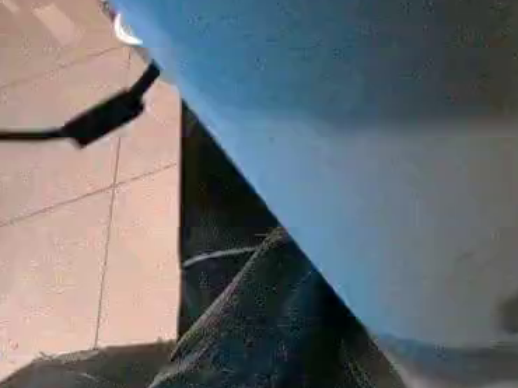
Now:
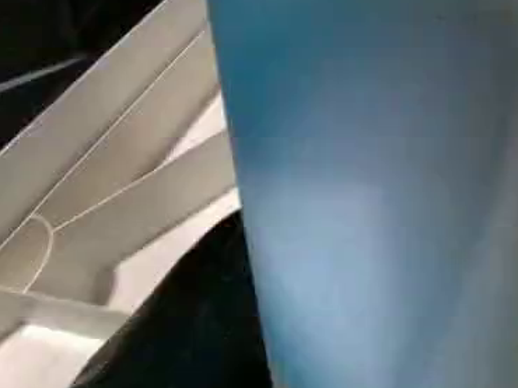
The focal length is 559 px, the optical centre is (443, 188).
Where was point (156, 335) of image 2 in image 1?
on the gripper
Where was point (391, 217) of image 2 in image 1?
out of view
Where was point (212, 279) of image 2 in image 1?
on the gripper
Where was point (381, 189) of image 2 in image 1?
out of view
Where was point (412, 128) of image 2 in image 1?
out of view
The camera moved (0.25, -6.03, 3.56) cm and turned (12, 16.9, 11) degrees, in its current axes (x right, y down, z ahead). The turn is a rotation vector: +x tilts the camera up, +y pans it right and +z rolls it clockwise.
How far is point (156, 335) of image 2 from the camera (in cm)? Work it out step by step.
In image 1: it moves with the camera, so can't triangulate
Depth by eye ~ 6.4 cm
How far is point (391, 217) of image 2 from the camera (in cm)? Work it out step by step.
In image 1: out of view, so can't triangulate
Depth by eye ~ 5.2 cm
